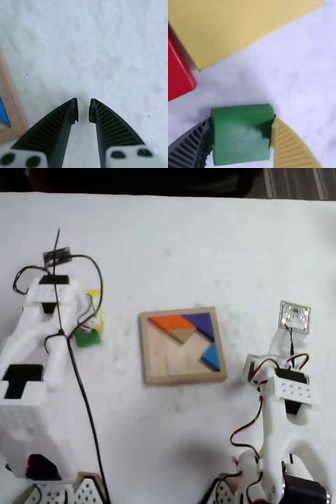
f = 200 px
deeper object, the surface at (256, 41) vs the surface at (273, 106)	surface at (273, 106)
the surface at (233, 101) range from camera (meters)	0.119
the surface at (275, 99) z-depth (meters)	0.122
the surface at (287, 115) depth from viewpoint (meters)	0.127
front-most of the surface at (282, 81), the surface at (233, 15)	surface at (233, 15)
distance from the surface at (275, 99) to the surface at (287, 115) (meters)	0.014
